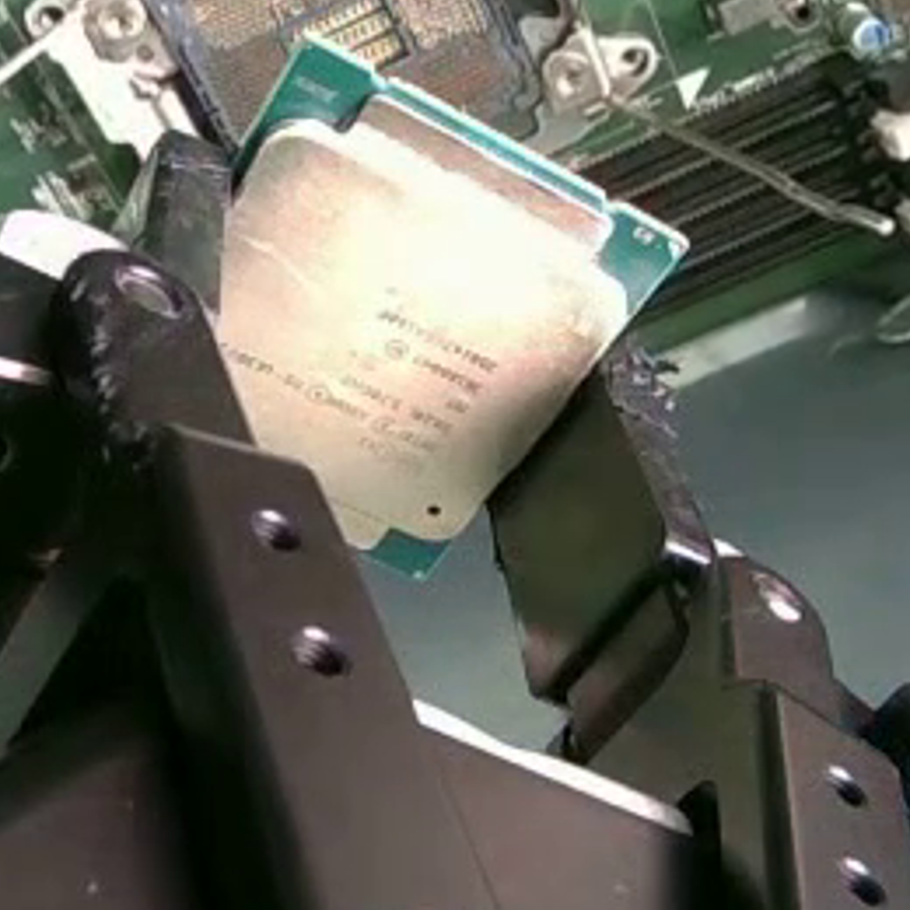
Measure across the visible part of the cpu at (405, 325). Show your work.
Actual span ≈ 4.1 cm
Edge pixels: (225, 223), (557, 411)
Apparent span = √((557 − 225)² + (411 − 223)²) = 382 px
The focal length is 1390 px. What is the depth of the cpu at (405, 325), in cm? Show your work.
Distance from the camera = focal length × actual span ÷ apparent span = 1390 × 4.1 ÷ 382 = 14.9 cm
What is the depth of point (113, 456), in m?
0.098
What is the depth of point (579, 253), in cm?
14.1
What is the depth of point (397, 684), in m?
0.080
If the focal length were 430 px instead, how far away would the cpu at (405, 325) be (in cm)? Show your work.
Distance from the camera = focal length × actual span ÷ apparent span = 430 × 4.1 ÷ 382 = 4.6 cm
